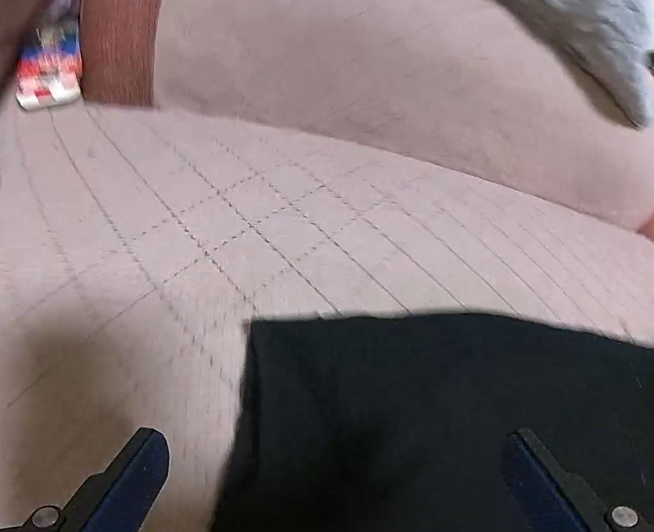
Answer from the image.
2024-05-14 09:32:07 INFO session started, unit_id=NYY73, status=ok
What distance separates the pink quilted sofa at pixel (223,219) from the camera?
The distance between the lens and the pink quilted sofa at pixel (223,219) is 9.0 in.
How far away does the spot at pixel (466,449) sit from the point where this was shot?
The z-distance from the camera to the spot at pixel (466,449) is 6.3 in.
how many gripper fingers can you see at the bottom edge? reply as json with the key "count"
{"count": 2}
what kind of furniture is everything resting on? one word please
sofa
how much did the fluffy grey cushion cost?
i can't tell what the cushion cost from a photo.
does the camera sit more than 23 in from the spot at (375,80)
No
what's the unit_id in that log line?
the unit_id is NYY73.
